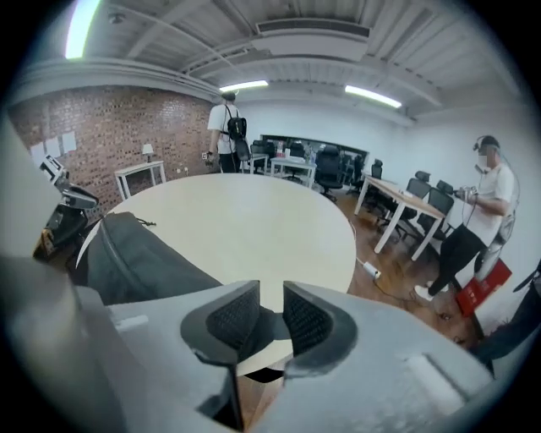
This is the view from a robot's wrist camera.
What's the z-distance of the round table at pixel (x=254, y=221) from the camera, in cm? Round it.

Maybe 38 cm.

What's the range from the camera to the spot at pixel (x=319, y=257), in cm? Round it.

27 cm.

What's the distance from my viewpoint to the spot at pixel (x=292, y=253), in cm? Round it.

About 28 cm.

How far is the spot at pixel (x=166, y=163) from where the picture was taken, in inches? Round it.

Roughly 95 in.

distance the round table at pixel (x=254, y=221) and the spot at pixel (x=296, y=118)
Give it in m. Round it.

The distance is about 4.41 m.

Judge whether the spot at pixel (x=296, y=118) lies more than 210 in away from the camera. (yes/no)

No

